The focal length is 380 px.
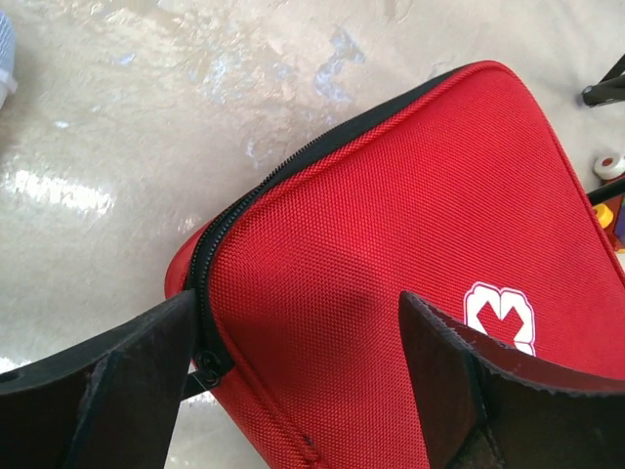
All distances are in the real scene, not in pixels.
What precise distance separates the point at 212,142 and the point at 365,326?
150mm

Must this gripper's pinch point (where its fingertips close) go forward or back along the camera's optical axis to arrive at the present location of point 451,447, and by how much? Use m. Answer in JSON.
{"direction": "back", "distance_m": 0.054}

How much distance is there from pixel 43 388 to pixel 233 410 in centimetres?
9.1

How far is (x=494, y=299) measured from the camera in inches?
7.68

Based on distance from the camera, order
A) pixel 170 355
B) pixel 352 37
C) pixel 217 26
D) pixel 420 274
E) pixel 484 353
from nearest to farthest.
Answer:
pixel 484 353 < pixel 170 355 < pixel 420 274 < pixel 217 26 < pixel 352 37

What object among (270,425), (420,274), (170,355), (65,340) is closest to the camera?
(170,355)

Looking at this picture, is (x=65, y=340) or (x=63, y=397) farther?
(x=65, y=340)

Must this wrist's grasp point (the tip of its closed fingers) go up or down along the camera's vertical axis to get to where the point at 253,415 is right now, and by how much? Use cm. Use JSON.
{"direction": "down", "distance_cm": 4.2}

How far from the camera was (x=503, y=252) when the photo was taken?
0.202m

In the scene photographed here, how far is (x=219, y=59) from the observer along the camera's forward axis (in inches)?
9.51

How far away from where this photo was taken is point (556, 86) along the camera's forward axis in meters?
0.386

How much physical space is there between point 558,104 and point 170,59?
0.371 metres

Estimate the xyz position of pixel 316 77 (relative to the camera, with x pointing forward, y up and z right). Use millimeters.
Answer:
(270, 114, -1)

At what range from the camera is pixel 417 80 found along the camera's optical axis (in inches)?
12.17

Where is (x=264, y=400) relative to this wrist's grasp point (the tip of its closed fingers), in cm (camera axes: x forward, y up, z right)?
(-0.6, -3.6, -1.2)

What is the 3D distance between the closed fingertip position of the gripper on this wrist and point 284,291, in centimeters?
0.6

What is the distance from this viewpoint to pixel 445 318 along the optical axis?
4.49 inches

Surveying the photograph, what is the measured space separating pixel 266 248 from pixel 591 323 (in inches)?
8.45

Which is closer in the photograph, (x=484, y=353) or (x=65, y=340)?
(x=484, y=353)

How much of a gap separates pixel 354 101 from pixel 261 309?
0.194 m

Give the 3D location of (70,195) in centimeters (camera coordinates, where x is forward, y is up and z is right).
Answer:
(20.4, 2.3, -13.4)

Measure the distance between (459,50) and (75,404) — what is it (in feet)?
1.204

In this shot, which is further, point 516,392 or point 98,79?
point 98,79

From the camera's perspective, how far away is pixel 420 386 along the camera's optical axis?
12.2cm

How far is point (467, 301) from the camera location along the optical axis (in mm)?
187

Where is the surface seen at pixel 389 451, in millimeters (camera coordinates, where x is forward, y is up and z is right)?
(165, -94, 31)

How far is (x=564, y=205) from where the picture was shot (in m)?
0.228
